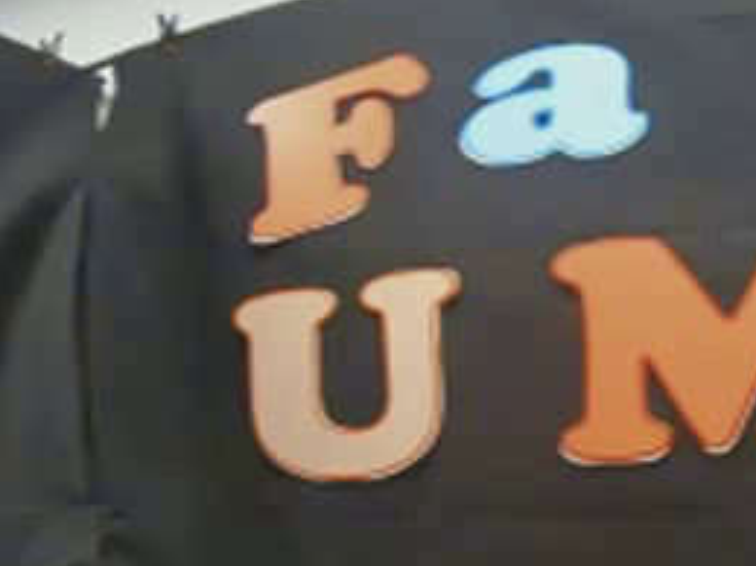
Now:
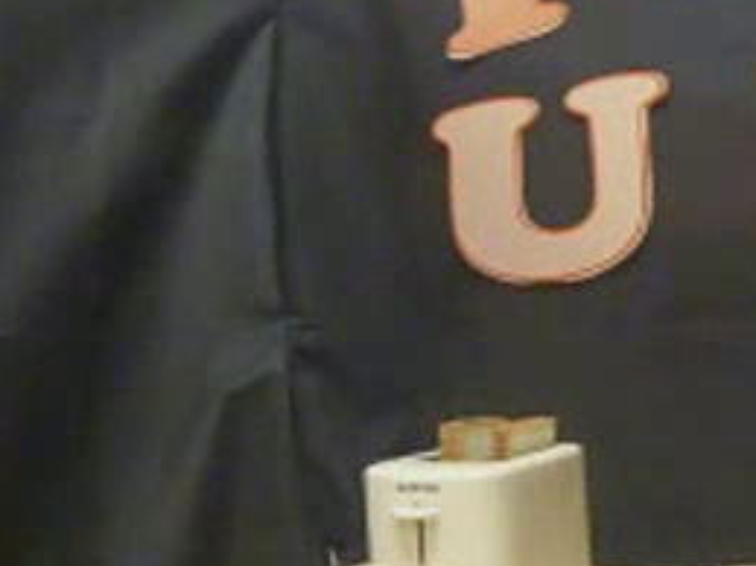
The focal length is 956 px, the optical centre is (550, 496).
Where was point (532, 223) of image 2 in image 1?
[330, 421]
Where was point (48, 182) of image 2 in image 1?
out of view
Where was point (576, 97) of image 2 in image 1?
[372, 293]
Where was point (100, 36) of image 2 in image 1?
out of view
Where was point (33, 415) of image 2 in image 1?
out of view
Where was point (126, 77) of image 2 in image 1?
out of view
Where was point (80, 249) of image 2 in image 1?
out of view
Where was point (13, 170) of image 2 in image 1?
out of view
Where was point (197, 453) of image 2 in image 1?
out of view
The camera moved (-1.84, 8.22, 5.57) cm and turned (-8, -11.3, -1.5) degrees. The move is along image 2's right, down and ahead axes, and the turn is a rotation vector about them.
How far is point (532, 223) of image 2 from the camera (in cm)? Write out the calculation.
Match in image 1: (330, 421)
Lens distortion: too large to triangulate
Depth by eye: about 95.6 cm
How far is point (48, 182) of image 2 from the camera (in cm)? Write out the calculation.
Match in image 1: out of view, so can't triangulate
Depth by eye: about 86.7 cm
